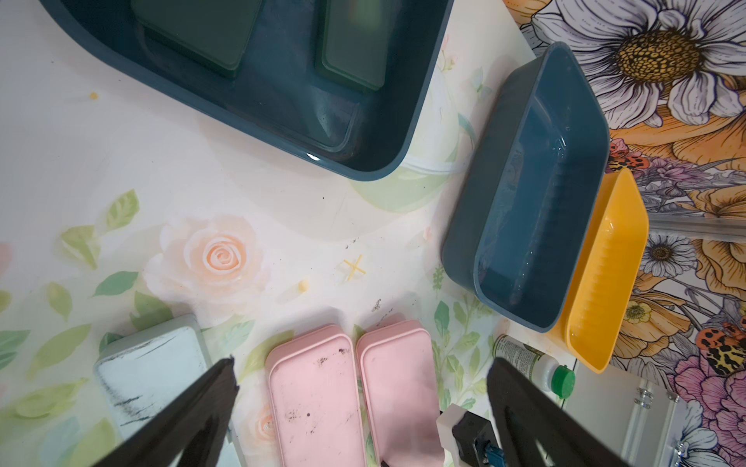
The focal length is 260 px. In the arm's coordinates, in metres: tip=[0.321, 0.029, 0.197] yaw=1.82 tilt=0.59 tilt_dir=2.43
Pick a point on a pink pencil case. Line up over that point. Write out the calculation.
Pink pencil case: at (312, 375)
Where the gripper would land: (273, 256)
Gap right in the image ≈ 0.025 m
Gap up in the image ≈ -0.106 m
Image right, in the arm's axes = (cos(yaw), sin(yaw)) = (cos(1.82), sin(1.82)) = (-0.247, 0.969)
Image up, in the arm's axes = (-sin(yaw), cos(yaw)) = (-0.969, -0.247)
Move = gap right × image right + gap up × image up = 0.025 × (-0.247, 0.969) + (-0.106) × (-0.969, -0.247) = (0.097, 0.050) m
New position = tip + move = (0.321, 0.029) + (0.097, 0.050) = (0.418, 0.079) m
Distance to move = √(0.097² + 0.050²) = 0.109 m
Lined up already (within 0.02 m)? 0.109 ≥ 0.02, so no
